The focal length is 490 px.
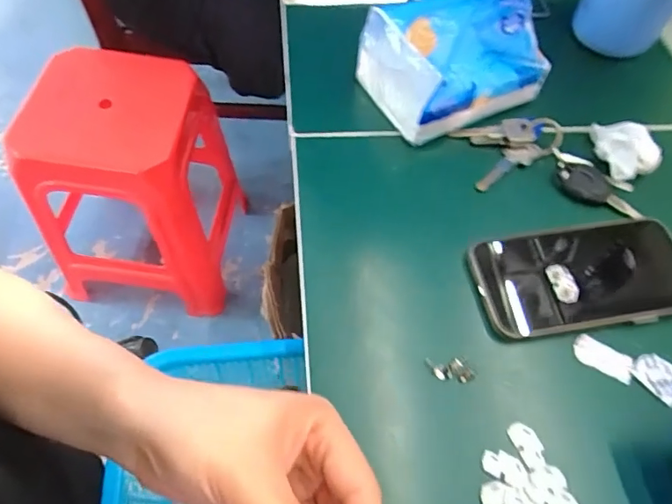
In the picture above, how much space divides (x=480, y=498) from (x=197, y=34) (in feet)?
2.790

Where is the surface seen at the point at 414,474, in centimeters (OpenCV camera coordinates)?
(4.7, 13.4, 29.5)

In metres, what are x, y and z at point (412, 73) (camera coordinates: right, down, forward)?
(0.059, -0.139, 0.389)

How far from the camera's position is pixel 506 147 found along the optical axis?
1.412 feet

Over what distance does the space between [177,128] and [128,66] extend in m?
0.170

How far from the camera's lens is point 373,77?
43.5 cm

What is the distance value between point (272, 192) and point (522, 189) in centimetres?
95.9

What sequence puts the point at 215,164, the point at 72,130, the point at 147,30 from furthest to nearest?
the point at 215,164 → the point at 147,30 → the point at 72,130

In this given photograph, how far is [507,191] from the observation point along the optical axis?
44.2 centimetres

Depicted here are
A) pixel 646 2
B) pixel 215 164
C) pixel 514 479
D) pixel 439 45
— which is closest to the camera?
pixel 514 479

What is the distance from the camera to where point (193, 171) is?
1221 millimetres

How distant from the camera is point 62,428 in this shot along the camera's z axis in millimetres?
242

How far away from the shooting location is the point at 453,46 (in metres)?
0.382

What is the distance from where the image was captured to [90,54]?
33.89 inches

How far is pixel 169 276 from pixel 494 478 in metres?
0.807

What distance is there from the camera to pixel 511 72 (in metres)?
0.425

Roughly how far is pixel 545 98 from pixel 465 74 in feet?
0.723

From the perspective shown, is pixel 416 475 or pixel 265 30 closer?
pixel 416 475

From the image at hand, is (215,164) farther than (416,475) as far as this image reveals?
Yes

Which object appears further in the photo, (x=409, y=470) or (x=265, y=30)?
(x=265, y=30)

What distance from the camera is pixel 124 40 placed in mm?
936

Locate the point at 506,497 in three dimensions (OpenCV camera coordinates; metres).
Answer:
(0.099, 0.143, 0.287)

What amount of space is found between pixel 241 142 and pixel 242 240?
0.898 feet
